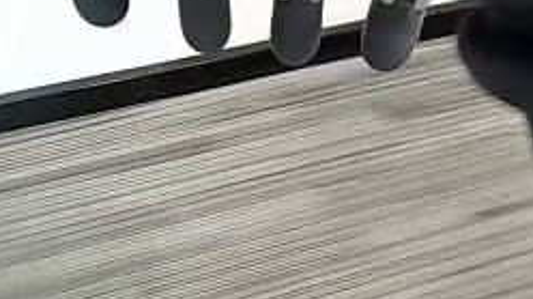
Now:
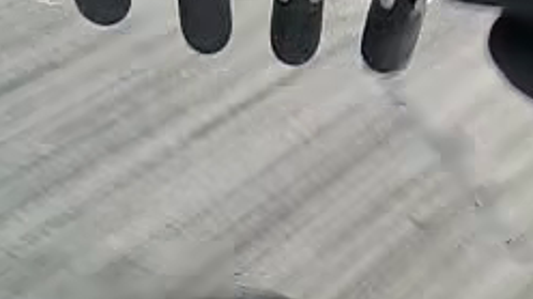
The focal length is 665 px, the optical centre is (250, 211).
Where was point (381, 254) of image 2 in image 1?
out of view
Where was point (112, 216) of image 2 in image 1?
out of view
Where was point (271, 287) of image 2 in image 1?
out of view
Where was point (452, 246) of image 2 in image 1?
out of view
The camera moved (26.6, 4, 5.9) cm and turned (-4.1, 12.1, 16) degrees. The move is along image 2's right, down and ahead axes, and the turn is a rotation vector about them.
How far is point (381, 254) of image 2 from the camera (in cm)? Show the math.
Match in image 1: out of view, so can't triangulate
Depth by eye ≈ 61.5 cm
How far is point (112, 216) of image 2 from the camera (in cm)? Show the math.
Match in image 1: out of view, so can't triangulate
Depth by eye ≈ 55.8 cm
